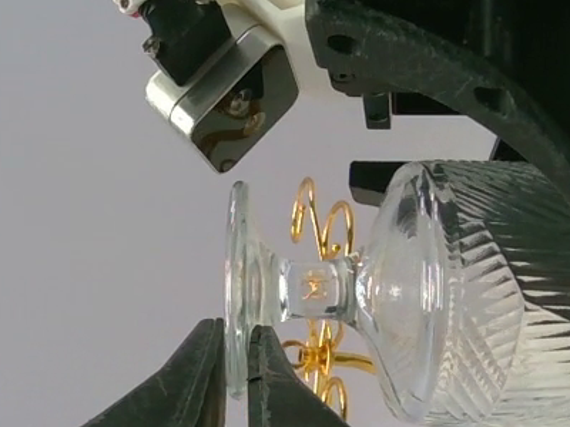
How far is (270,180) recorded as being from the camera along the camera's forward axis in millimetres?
738

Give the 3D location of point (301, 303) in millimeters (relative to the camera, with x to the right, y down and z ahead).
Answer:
(4, 22, 151)

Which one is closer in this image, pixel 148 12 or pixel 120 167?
pixel 148 12

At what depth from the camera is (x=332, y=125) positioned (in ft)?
2.54

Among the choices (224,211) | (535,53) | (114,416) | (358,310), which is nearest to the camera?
(114,416)

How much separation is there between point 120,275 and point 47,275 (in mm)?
76

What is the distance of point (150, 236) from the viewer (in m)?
0.68

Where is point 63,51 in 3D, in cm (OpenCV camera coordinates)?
(-24.5, -17.7, 68.6)

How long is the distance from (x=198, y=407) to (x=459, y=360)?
68 mm

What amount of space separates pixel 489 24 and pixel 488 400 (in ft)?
0.26

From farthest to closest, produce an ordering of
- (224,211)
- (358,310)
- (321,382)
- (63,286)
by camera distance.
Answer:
1. (224,211)
2. (63,286)
3. (321,382)
4. (358,310)

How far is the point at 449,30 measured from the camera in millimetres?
125

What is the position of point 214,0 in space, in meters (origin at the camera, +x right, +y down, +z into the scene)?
(-0.021, -0.061, 0.183)

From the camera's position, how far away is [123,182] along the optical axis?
0.68 meters

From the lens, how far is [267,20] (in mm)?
190

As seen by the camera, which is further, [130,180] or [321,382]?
[130,180]

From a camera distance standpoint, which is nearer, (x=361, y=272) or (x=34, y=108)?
(x=361, y=272)

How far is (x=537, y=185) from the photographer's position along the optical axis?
0.15m

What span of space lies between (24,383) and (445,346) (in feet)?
1.96

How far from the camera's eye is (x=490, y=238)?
137 millimetres

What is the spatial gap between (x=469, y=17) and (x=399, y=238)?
5.0 centimetres

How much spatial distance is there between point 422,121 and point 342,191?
0.476 ft

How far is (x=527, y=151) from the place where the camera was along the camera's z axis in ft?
0.42
